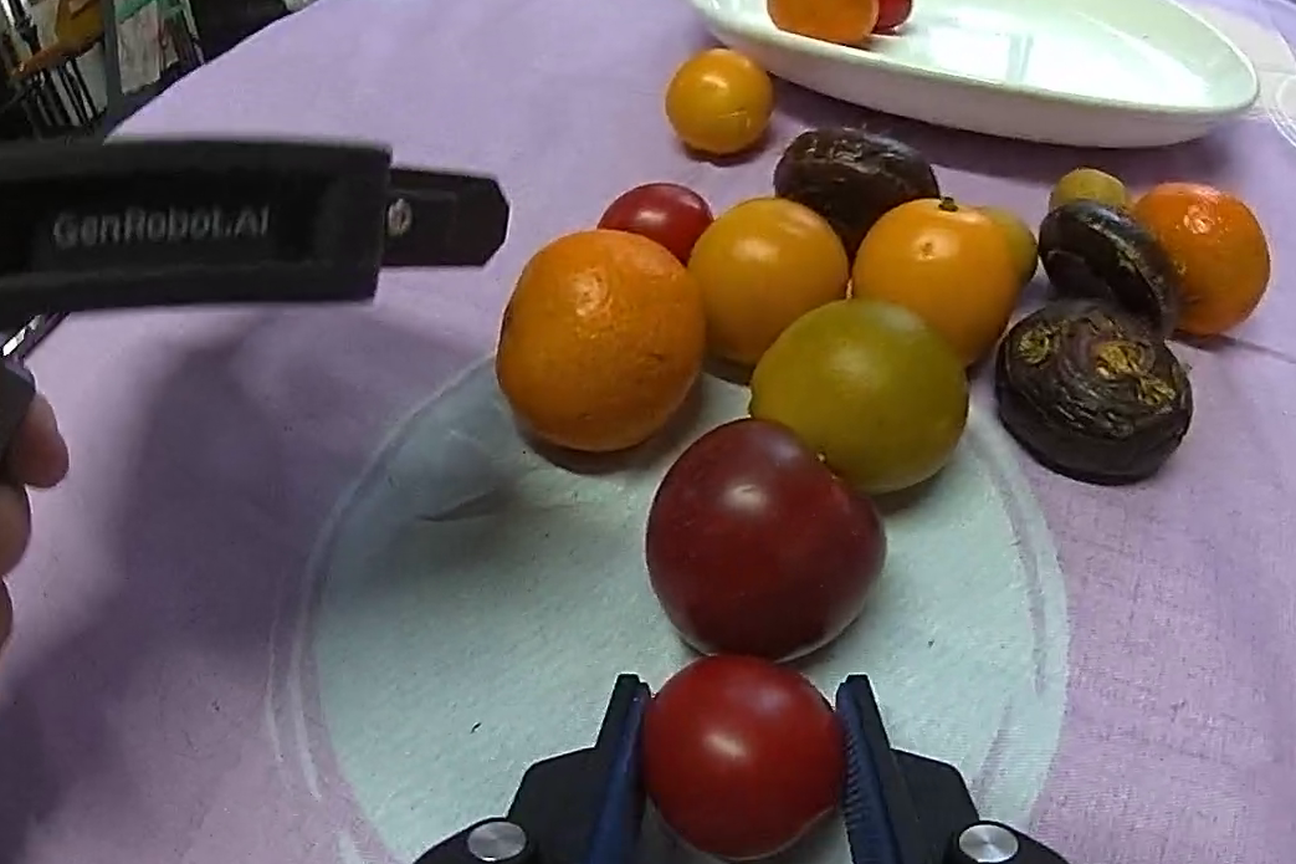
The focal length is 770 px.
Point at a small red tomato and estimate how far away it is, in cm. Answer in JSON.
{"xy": [742, 756], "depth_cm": 9.9}
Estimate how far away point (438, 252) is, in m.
0.128
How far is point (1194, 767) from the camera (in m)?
0.116
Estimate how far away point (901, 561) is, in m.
0.146
